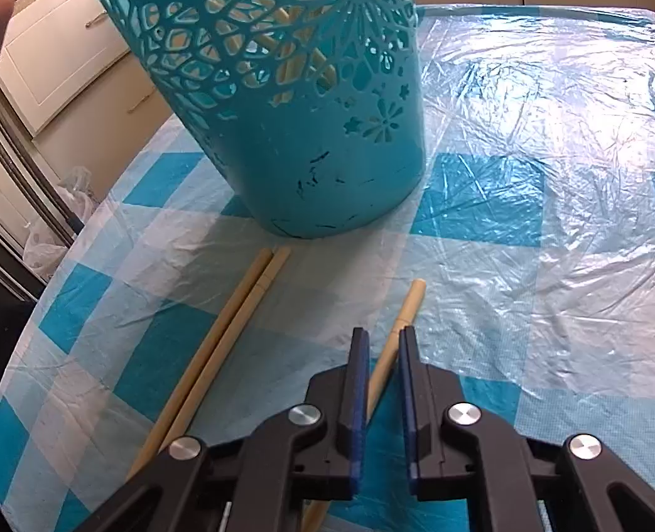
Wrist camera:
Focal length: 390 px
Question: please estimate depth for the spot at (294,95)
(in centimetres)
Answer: It's about 11.7 centimetres away.

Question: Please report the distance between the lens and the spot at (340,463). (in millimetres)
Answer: 70 millimetres from the camera.

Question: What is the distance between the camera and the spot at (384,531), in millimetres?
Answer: 94 millimetres from the camera.

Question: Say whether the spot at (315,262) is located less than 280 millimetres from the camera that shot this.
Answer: Yes.

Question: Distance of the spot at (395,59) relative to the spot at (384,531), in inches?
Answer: About 6.1 inches.

